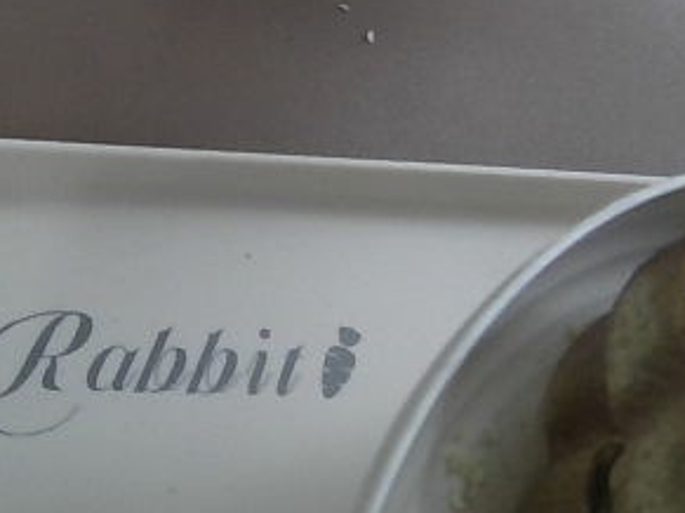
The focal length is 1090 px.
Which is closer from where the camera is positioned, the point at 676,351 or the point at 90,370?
the point at 676,351

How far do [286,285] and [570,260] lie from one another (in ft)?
0.255

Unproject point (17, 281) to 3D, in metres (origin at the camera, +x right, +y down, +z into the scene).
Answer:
(-0.072, 0.006, 0.238)

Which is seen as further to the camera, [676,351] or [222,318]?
[222,318]

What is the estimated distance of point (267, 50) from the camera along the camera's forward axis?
274mm

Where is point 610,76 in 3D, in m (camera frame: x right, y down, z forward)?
(0.071, -0.048, 0.299)

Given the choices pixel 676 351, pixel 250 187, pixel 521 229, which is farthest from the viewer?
pixel 521 229

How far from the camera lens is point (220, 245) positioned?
0.832 ft

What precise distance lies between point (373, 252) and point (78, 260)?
0.070 meters

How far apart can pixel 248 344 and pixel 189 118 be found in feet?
0.189

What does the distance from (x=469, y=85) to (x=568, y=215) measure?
0.136ft

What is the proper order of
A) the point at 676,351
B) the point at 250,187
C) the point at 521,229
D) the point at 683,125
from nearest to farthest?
1. the point at 676,351
2. the point at 250,187
3. the point at 521,229
4. the point at 683,125

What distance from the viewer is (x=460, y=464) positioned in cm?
18.9

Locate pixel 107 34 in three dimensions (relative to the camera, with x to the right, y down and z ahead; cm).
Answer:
(-5.8, -5.5, 26.4)

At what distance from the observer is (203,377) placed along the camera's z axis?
0.243 m

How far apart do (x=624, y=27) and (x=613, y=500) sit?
0.546ft

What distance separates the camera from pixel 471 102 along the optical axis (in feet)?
0.936

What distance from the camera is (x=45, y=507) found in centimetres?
22.6

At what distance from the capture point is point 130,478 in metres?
0.233

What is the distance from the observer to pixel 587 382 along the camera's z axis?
0.622 ft

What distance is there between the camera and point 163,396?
24.0 centimetres

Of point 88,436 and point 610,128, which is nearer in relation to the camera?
point 88,436
